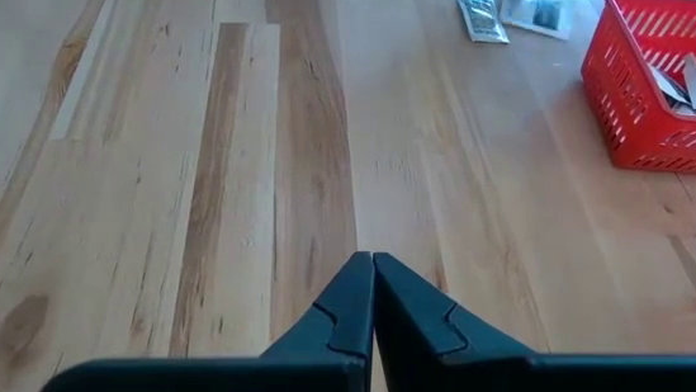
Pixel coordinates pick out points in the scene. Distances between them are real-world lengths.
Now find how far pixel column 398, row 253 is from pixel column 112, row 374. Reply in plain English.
The distance is about 0.188m.
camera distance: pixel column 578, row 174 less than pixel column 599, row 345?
Nope.
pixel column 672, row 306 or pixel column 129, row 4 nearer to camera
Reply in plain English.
pixel column 672, row 306
